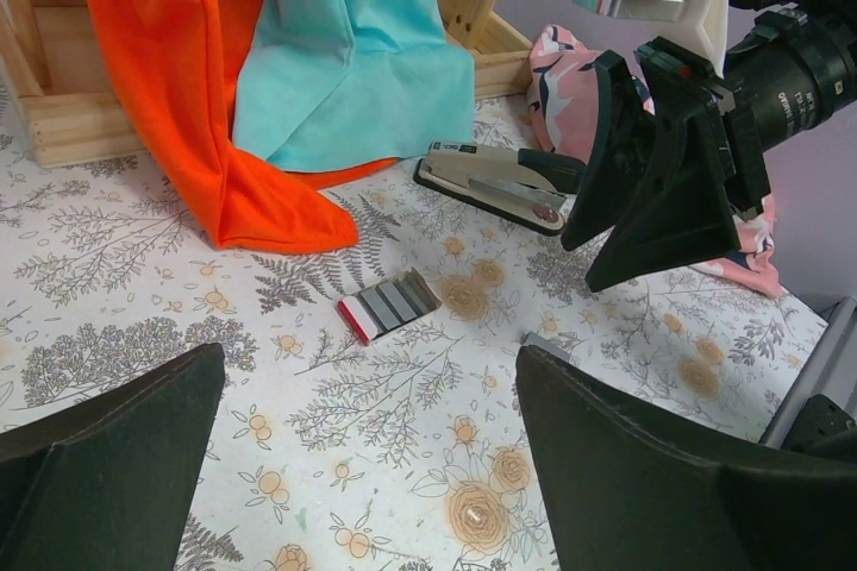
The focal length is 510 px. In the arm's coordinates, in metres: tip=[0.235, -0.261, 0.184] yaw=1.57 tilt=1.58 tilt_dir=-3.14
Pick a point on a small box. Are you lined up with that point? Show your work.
Small box: pixel (395, 302)
Spot straight below the gripper: (286, 526)
Error right in the image ~ 0.061 m
Error up in the image ~ 0.162 m
Image right, in the arm's axes = (cos(yaw), sin(yaw)) = (cos(1.57), sin(1.57)) = (0.001, 1.000)
Image up, in the arm's axes = (-sin(yaw), cos(yaw)) = (-1.000, 0.001)
Move = error right * image right + error up * image up = 0.061 * (0.001, 1.000) + 0.162 * (-1.000, 0.001) = (-0.162, 0.061) m
New position = tip + move = (0.235, -0.261) + (-0.162, 0.061) = (0.073, -0.200) m
Length of the move = sqrt((-0.162)**2 + 0.061**2) = 0.173 m
Lined up (within 0.02 m)? 0.173 >= 0.02, so no
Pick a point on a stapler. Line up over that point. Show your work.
Stapler: pixel (518, 183)
Spot straight below the gripper: (286, 526)
Error right in the image ~ 0.177 m
Error up in the image ~ 0.311 m
Image right, in the arm's axes = (cos(yaw), sin(yaw)) = (cos(1.57), sin(1.57)) = (0.001, 1.000)
Image up, in the arm's axes = (-sin(yaw), cos(yaw)) = (-1.000, 0.001)
Move = error right * image right + error up * image up = 0.177 * (0.001, 1.000) + 0.311 * (-1.000, 0.001) = (-0.311, 0.177) m
New position = tip + move = (0.235, -0.261) + (-0.311, 0.177) = (-0.076, -0.084) m
Length of the move = sqrt((-0.311)**2 + 0.177**2) = 0.358 m
Lined up before moving (within 0.02 m)? 0.358 >= 0.02, so no
